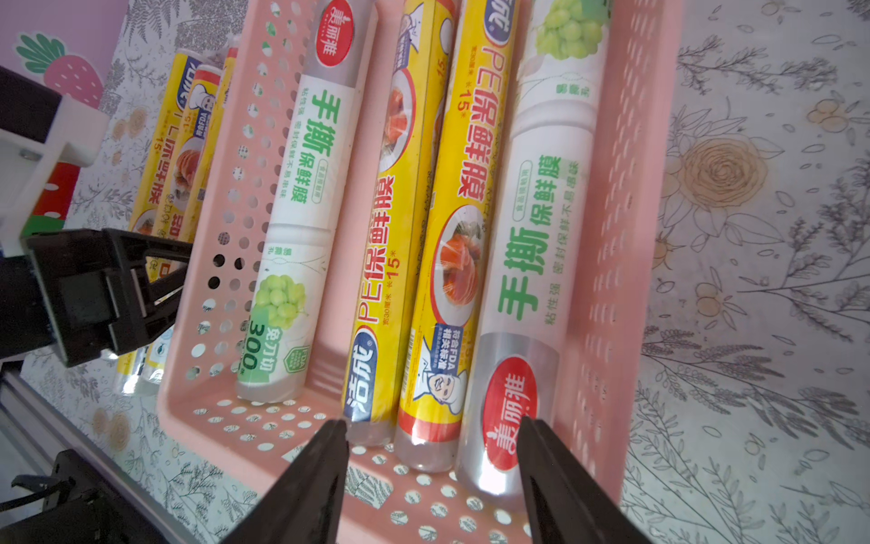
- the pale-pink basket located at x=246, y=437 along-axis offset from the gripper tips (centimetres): 6.2
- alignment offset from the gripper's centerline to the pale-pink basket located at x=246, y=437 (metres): left by 0.114, down by 0.084
